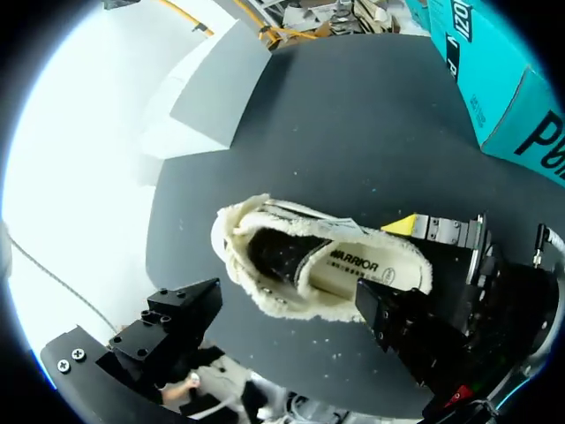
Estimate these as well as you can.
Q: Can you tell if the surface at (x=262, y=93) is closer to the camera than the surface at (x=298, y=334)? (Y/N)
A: N
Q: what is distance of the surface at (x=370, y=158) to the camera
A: 202 millimetres
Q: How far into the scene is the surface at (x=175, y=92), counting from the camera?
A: 451 millimetres
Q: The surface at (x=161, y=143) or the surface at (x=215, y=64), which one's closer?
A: the surface at (x=215, y=64)
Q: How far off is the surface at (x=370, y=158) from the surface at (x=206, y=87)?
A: 287 millimetres
